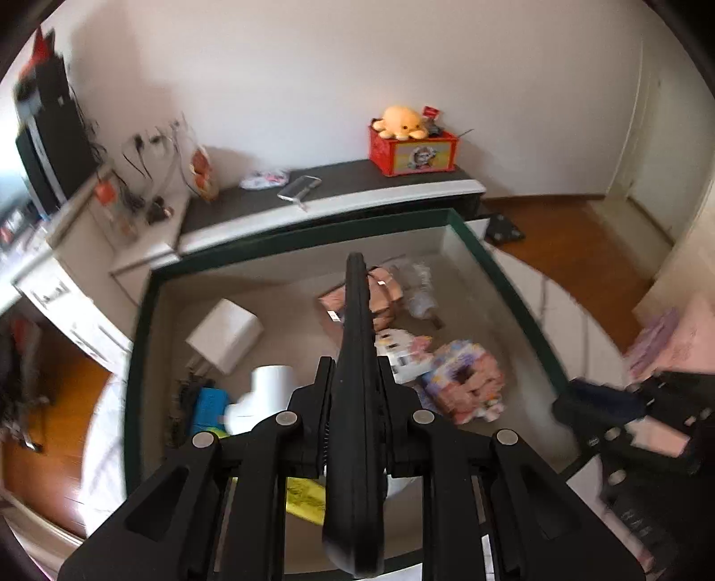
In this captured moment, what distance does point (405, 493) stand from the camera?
137mm

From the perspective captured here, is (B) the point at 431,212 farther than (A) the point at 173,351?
Yes

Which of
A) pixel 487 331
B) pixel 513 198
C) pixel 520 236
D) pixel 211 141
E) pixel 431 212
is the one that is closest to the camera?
pixel 487 331

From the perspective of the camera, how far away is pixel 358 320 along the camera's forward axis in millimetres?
104

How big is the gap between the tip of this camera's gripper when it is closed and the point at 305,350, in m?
0.082

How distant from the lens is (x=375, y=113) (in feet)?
3.186

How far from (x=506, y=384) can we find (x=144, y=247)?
1.031 m

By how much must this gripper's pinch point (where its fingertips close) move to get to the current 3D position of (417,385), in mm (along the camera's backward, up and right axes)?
(-39, -25, 44)

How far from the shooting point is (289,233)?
0.704 feet

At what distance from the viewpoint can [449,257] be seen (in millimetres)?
248

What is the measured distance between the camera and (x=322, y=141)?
100.9cm

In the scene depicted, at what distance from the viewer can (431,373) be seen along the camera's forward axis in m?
0.169

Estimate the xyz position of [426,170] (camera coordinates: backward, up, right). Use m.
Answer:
(-1.017, 0.502, 0.311)

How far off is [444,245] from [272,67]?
971 mm

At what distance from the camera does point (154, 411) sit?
5.75 inches

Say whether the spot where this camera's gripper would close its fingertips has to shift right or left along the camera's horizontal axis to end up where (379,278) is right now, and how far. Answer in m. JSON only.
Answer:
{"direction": "right", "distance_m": 0.020}

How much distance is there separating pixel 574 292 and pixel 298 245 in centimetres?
154.2

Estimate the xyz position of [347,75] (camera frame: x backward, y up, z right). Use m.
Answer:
(-0.815, 0.838, -0.013)

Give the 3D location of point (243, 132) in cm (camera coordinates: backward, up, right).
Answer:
(-87.5, 62.1, -41.4)

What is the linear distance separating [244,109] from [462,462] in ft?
3.707

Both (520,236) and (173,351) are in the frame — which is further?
(520,236)

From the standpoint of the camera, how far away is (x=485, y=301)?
20.7 cm

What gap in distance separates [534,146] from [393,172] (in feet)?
3.692

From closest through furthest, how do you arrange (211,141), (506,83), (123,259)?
(123,259)
(211,141)
(506,83)

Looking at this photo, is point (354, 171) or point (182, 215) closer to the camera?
point (182, 215)

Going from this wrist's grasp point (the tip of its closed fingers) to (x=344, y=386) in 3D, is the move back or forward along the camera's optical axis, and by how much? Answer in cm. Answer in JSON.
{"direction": "back", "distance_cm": 5.0}

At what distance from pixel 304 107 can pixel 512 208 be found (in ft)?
4.756
